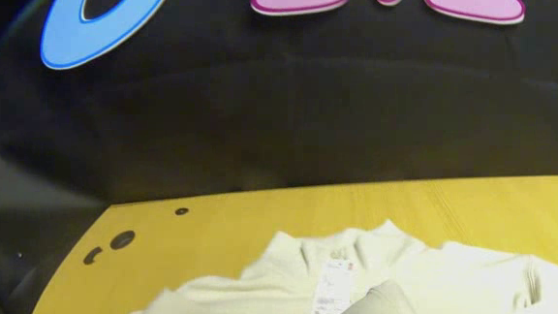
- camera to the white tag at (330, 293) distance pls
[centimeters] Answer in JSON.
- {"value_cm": 29.3}
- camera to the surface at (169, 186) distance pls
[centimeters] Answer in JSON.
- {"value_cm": 56.1}
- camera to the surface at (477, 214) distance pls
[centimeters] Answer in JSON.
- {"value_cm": 35.8}
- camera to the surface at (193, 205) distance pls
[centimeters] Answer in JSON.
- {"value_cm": 56.1}
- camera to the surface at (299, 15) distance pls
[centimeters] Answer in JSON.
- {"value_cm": 36.8}
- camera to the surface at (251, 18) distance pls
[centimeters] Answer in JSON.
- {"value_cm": 37.7}
